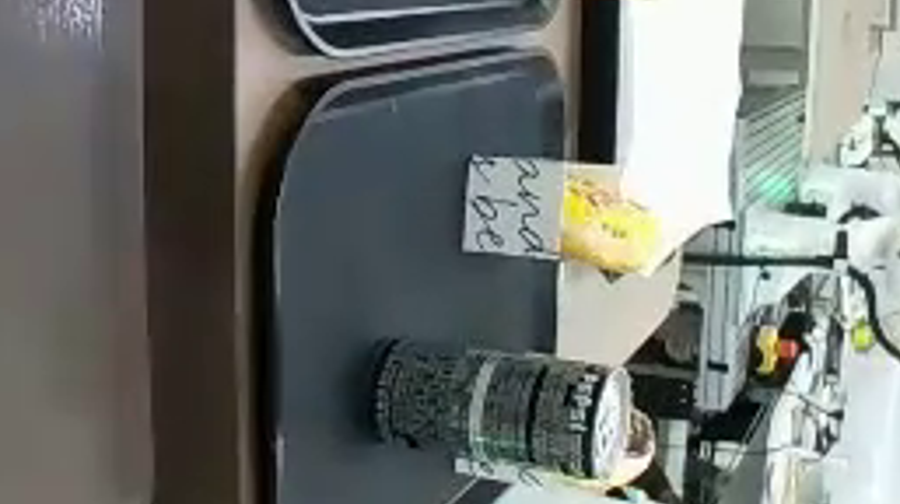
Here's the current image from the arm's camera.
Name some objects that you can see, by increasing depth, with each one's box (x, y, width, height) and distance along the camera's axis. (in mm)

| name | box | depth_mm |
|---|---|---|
| black soda can | [371, 340, 259, 140] | 546 |
| white paper card | [462, 158, 105, 101] | 683 |

